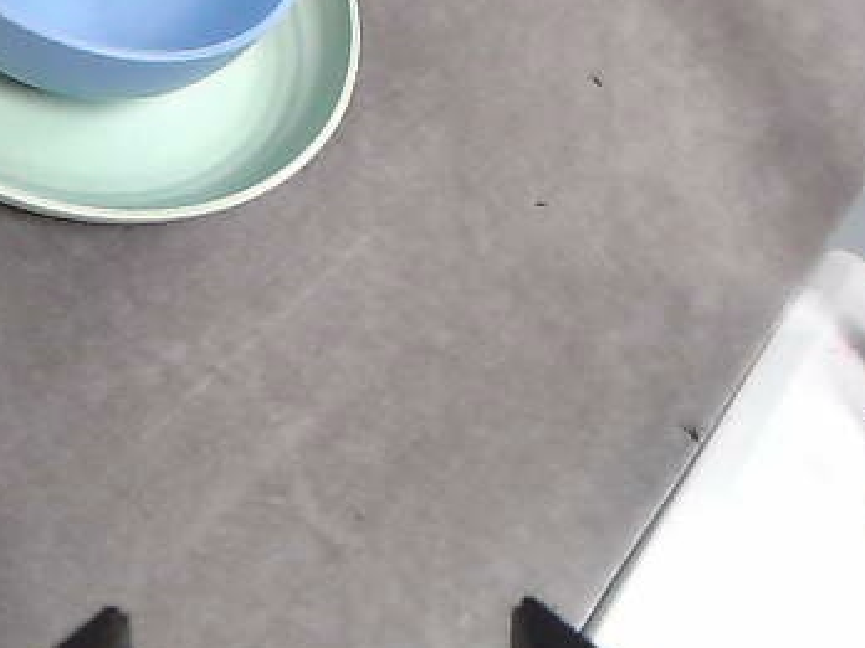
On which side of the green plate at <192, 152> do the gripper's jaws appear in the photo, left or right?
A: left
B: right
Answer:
B
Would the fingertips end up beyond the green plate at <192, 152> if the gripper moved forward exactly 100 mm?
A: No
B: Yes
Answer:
A
